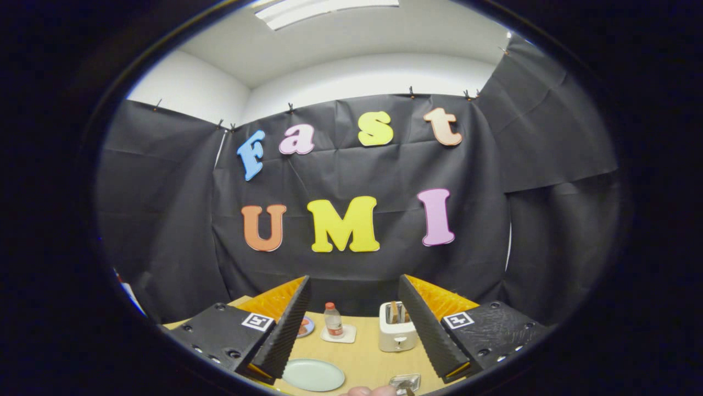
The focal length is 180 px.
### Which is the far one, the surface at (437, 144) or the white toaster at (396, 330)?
The surface at (437, 144)

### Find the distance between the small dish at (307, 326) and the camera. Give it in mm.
560 millimetres

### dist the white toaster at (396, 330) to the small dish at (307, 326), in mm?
425 millimetres

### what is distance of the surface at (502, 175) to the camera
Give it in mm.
725 millimetres

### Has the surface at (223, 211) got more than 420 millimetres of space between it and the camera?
Yes

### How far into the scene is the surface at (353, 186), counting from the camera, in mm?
905 millimetres

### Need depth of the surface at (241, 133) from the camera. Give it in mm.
1162 millimetres

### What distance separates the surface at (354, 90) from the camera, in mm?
1182 millimetres

